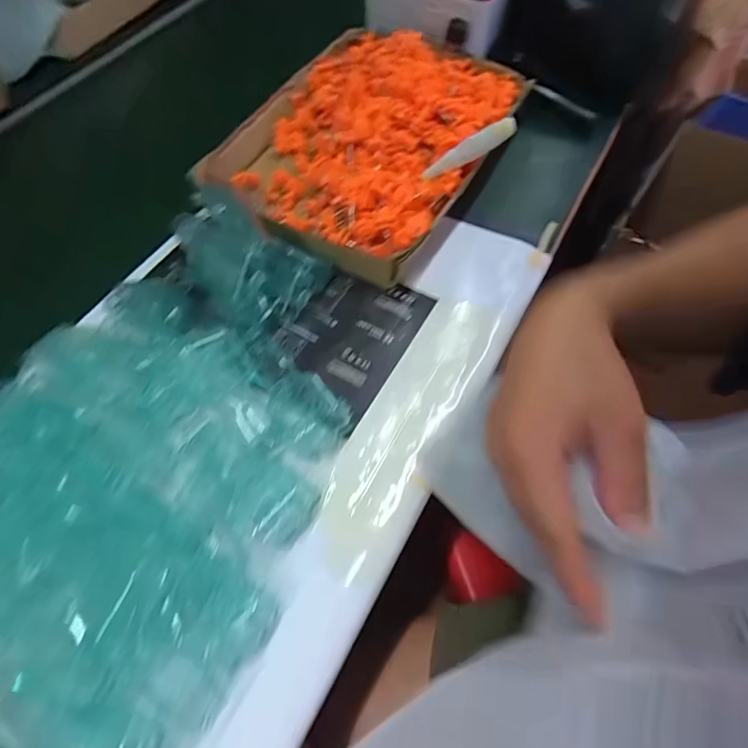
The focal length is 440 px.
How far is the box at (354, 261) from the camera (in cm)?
54.0
